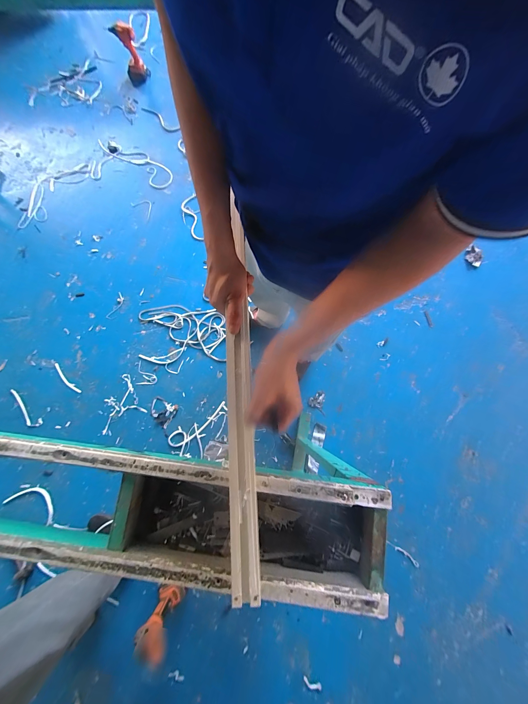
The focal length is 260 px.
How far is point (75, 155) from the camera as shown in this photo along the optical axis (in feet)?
5.167

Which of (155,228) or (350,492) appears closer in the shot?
(350,492)

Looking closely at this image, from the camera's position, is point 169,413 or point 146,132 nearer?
point 169,413

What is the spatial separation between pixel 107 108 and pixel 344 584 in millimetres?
2543

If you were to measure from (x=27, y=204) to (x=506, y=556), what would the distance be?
2.983 meters

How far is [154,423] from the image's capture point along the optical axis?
126.8 centimetres

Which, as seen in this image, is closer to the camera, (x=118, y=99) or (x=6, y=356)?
(x=6, y=356)

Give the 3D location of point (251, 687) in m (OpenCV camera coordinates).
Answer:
(-0.048, 1.338, 1.054)

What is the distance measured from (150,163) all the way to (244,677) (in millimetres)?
2544

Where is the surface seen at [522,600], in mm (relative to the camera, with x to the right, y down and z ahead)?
(1061, 1019, 1086)

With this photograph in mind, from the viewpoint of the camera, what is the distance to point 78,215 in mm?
1481

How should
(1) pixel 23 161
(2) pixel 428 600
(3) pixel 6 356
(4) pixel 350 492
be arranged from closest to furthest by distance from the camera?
(4) pixel 350 492 → (2) pixel 428 600 → (3) pixel 6 356 → (1) pixel 23 161

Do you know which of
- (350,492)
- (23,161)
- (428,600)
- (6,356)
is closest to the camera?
(350,492)

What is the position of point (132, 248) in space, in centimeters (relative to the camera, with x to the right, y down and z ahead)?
(-72.5, -56.6, 145.2)

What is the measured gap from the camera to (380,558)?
1.308 ft

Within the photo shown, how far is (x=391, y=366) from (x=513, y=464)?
2.168ft

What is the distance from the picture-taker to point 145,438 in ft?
4.119

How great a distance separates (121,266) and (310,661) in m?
2.003

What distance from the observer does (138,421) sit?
1.267 metres

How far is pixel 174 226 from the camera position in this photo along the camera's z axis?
1.491 meters

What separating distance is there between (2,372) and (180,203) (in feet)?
4.204

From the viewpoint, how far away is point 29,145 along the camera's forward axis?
5.226ft

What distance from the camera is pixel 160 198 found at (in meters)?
1.512
